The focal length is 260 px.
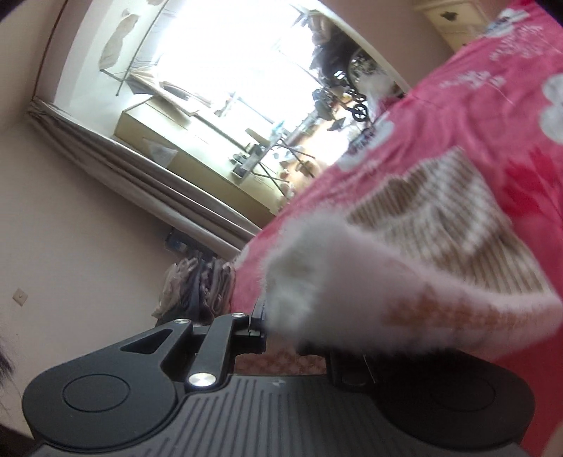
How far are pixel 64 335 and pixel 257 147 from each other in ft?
6.618

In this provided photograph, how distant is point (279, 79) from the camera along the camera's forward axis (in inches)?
107.38

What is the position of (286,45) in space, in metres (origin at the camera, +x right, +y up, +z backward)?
(0.066, 2.293, -2.433)

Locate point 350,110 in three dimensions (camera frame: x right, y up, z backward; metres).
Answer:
(0.586, 1.127, -1.976)

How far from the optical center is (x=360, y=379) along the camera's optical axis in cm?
5.9

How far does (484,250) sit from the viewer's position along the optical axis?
0.781 ft

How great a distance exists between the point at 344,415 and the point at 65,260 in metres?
1.811

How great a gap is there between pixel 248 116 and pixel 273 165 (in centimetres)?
78.9

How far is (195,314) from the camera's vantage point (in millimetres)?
722

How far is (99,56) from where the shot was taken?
183.3 cm

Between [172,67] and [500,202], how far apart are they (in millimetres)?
3547

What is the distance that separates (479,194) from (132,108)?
250.4 cm

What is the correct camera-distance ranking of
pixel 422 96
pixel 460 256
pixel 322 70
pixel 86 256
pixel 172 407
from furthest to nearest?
pixel 322 70
pixel 86 256
pixel 422 96
pixel 460 256
pixel 172 407

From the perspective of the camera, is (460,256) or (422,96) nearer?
(460,256)

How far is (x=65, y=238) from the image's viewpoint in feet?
4.261

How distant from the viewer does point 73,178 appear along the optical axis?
1.510 meters

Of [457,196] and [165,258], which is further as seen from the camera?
[165,258]

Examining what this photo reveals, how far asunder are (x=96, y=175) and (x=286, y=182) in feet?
5.778

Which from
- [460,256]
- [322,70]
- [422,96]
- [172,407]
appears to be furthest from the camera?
[322,70]

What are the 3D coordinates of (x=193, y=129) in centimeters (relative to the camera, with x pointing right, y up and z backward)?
(-85.6, 111.4, -231.3)

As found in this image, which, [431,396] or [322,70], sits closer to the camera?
[431,396]

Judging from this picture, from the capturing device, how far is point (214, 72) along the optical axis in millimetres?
2657

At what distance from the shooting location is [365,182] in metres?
0.556
